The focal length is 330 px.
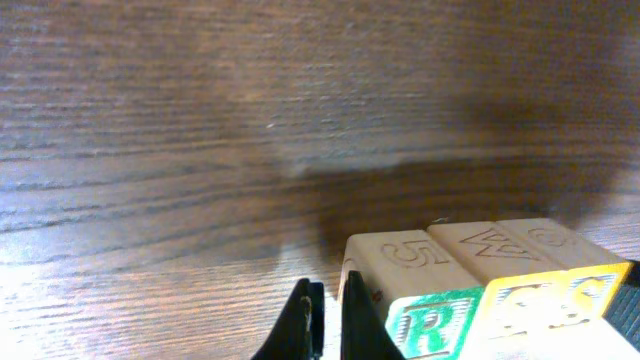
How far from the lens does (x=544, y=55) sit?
102 millimetres

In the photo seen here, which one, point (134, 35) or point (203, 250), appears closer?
point (134, 35)

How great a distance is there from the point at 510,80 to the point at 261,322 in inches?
4.49

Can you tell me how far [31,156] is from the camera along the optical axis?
73 mm

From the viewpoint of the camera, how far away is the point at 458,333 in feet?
0.31

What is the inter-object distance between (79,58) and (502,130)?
0.394 feet

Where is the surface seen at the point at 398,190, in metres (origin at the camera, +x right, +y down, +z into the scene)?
(0.025, 0.003, 0.106)

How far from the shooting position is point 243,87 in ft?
0.26

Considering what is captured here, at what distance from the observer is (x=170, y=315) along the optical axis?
99mm

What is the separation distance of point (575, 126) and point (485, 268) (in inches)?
2.69

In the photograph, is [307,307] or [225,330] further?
[225,330]

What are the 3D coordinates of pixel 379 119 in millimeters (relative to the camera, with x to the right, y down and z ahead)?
(17, -18, 94)

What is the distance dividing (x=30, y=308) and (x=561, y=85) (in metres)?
0.17

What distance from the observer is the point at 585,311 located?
0.11m

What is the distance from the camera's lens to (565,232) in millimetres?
121

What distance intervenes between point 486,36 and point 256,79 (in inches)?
2.67

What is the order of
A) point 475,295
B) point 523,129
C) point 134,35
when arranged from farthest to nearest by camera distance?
point 523,129, point 475,295, point 134,35

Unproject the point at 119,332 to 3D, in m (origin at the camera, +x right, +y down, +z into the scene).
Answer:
(-0.061, 0.046, 0.097)

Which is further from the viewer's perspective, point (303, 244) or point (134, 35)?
point (303, 244)

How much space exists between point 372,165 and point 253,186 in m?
0.04

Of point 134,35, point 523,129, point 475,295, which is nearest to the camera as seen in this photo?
point 134,35

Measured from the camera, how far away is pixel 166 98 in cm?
7.6

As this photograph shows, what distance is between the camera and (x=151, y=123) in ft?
0.25
